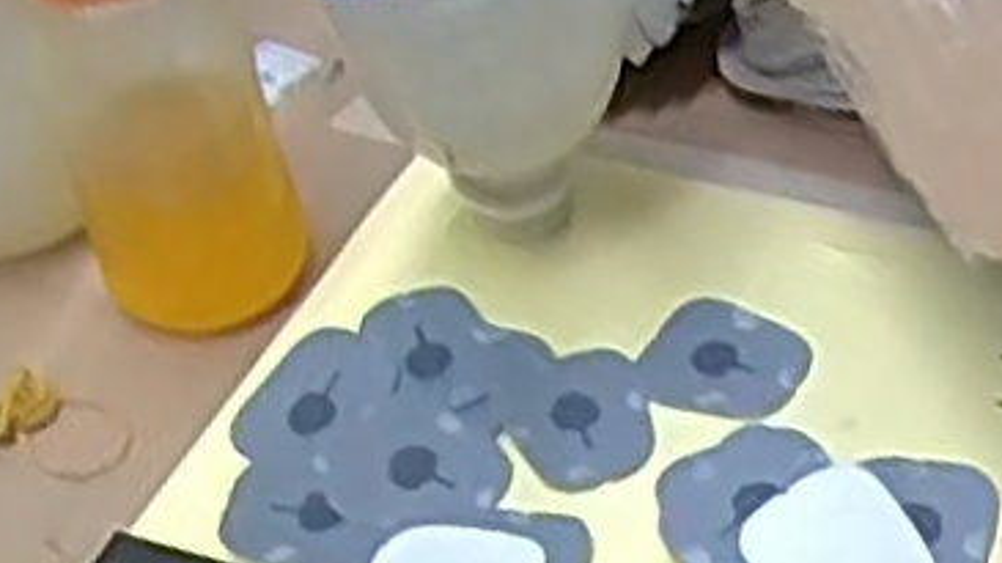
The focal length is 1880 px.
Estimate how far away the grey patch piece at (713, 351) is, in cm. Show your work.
Edge pixels: (635, 362), (812, 362)
Physical size ≈ 4.2 cm
Size in pixels = 812 − 635 = 177 px
Distance = focal length × physical size / size in pixels = 1880 × 4.2 / 177 = 44.6 cm
